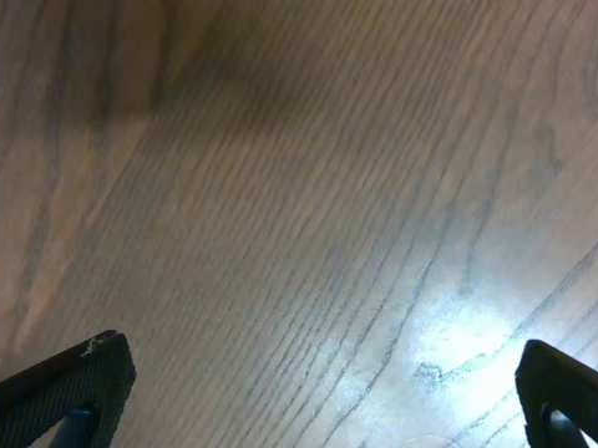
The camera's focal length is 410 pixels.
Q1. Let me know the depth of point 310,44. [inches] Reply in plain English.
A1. Seen from the camera, point 310,44 lies at a depth of 7.3 in.

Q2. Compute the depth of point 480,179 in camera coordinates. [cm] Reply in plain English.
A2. Point 480,179 sits 19.6 cm from the camera.

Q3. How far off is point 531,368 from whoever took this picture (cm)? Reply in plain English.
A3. Seen from the camera, point 531,368 lies at a depth of 8.7 cm.

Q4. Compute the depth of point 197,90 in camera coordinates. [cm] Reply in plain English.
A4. Point 197,90 sits 18.9 cm from the camera.

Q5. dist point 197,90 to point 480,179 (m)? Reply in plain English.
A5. As the crow flies, point 197,90 to point 480,179 is 0.143 m.

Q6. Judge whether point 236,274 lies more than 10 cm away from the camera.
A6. yes

